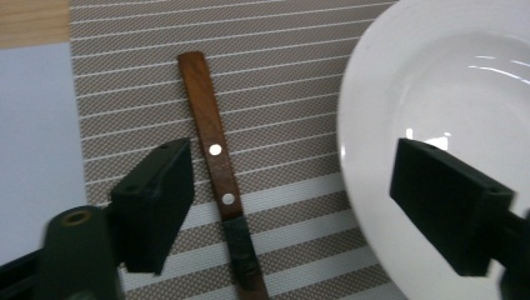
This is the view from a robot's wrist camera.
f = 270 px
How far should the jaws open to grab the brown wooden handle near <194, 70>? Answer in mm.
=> 14 mm wide.
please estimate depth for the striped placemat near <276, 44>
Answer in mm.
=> Somewhere near 184 mm.
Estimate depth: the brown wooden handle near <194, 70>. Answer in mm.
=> Its depth is about 160 mm.
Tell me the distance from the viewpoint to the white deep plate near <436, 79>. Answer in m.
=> Depth: 0.177 m.
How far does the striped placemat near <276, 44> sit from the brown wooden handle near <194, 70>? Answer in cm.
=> The distance is about 6.0 cm.
